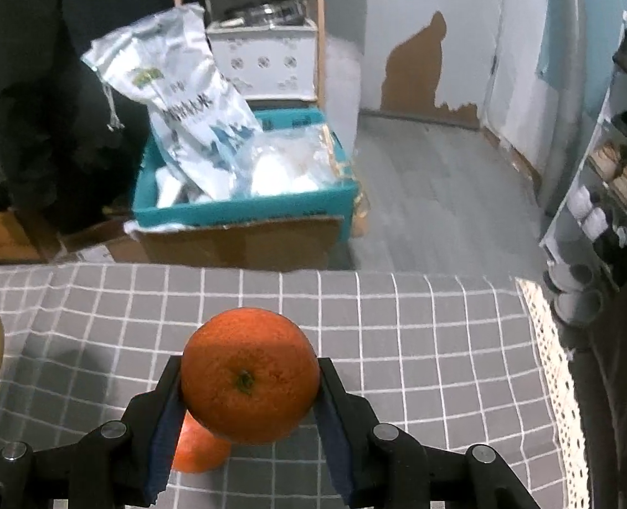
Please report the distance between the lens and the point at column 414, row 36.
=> about 50.2 inches
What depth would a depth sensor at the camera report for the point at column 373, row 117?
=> about 61.0 inches
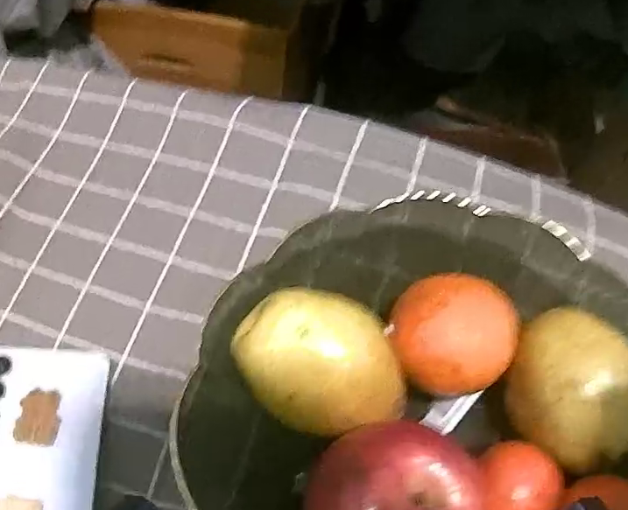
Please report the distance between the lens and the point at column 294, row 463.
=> about 9.1 inches
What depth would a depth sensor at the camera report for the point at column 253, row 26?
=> about 27.4 inches
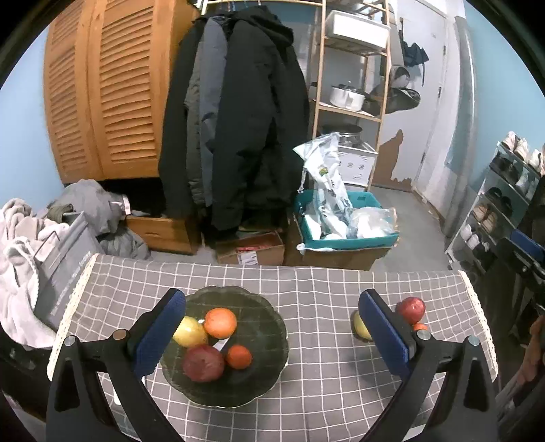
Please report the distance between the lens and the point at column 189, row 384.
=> about 10.7 inches
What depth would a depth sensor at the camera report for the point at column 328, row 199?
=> about 25.6 inches
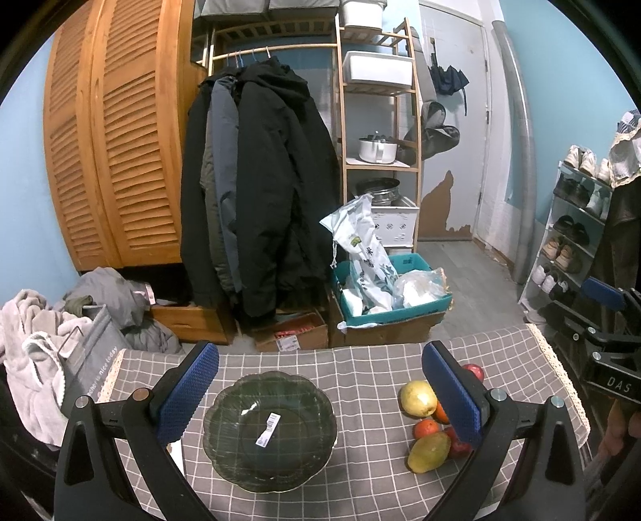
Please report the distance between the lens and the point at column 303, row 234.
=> about 28.9 inches
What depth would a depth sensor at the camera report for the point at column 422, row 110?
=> about 29.0 inches
